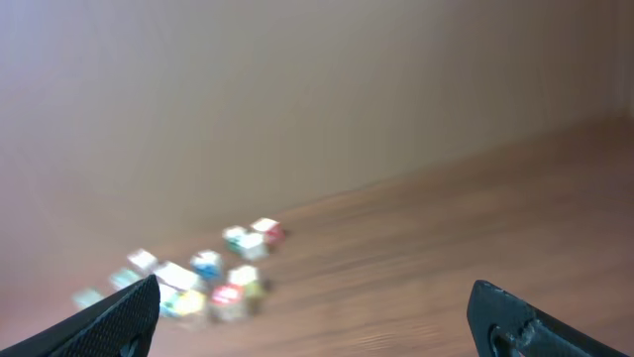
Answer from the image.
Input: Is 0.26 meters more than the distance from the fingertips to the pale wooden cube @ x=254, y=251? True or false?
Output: False
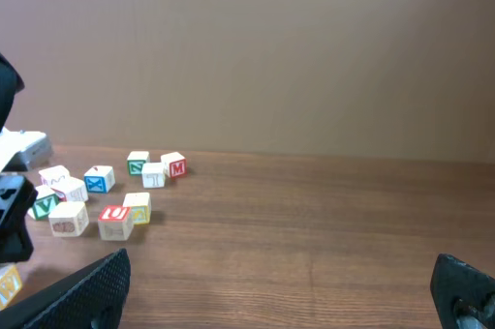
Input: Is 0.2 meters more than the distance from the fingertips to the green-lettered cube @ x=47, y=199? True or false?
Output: False
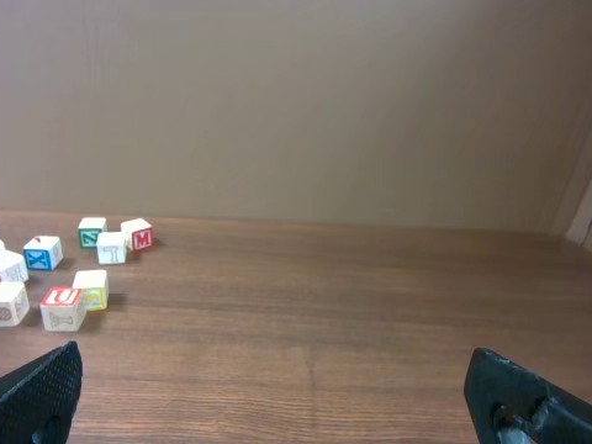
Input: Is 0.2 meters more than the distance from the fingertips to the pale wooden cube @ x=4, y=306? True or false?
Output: False
